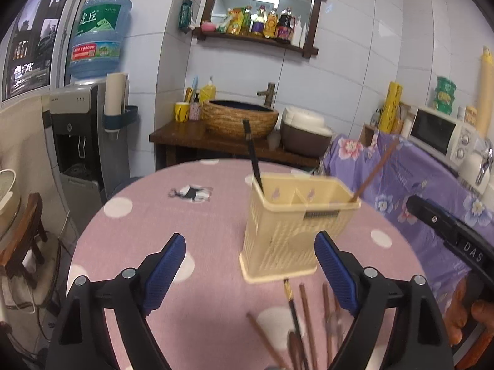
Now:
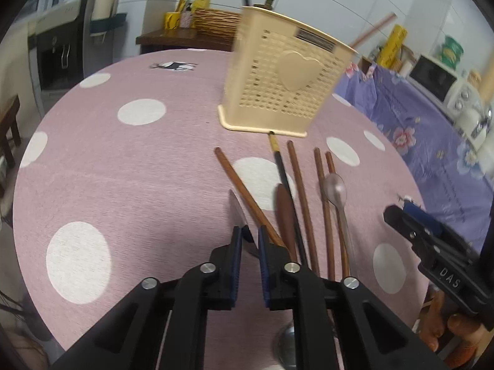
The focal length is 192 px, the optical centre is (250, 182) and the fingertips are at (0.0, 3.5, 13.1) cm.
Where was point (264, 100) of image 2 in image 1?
[279, 260]
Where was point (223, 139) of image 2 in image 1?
[247, 295]
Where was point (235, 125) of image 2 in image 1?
[255, 277]
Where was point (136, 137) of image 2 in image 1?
[174, 300]
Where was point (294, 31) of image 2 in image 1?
[302, 214]
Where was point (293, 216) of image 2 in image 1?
[301, 353]
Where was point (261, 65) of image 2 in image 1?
[275, 243]
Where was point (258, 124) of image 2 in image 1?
[274, 274]
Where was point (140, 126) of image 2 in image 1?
[176, 285]
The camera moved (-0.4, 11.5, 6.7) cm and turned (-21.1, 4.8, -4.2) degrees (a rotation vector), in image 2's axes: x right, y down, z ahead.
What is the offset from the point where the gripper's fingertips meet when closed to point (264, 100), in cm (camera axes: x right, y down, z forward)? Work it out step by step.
Match in image 1: (279, 260)
Lens distortion: too large to triangulate
Depth by eye ≈ 22.0 cm
Right of the camera ≈ 1.8 cm
Down from the camera ≈ -10.0 cm
Offset = (right, down, depth) − fingertips = (1.8, -10.0, 22.0) − (0.0, 3.5, 13.1) = (1.8, -13.5, 8.9) cm
Would the fingertips close on that exact spot? no
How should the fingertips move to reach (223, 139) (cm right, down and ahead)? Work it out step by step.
Match in image 1: (247, 295)
Lens distortion: too large to triangulate
Depth by eye ≈ 22.5 cm
Right of the camera = (x − centre x) × depth ÷ focal length = (223 − 250) × 22.5 ÷ 192 = -3.2 cm
Down from the camera = (y − centre y) × depth ÷ focal length = (139 − 182) × 22.5 ÷ 192 = -5.0 cm
Offset = (right, down, depth) − fingertips = (-3.2, -5.0, 22.5) − (0.0, 3.5, 13.1) = (-3.2, -8.5, 9.4) cm
Would the fingertips close on that exact spot? no
